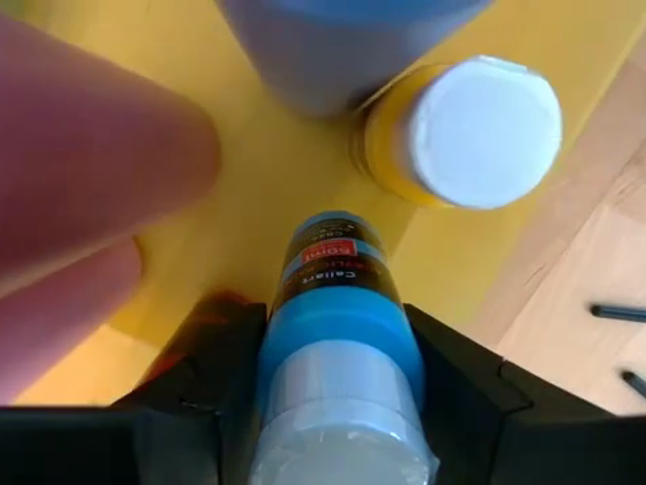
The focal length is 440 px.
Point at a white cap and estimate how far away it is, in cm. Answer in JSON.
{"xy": [485, 121], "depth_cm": 7.4}
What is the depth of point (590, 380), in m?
0.19
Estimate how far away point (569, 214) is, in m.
0.18
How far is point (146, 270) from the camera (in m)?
0.19
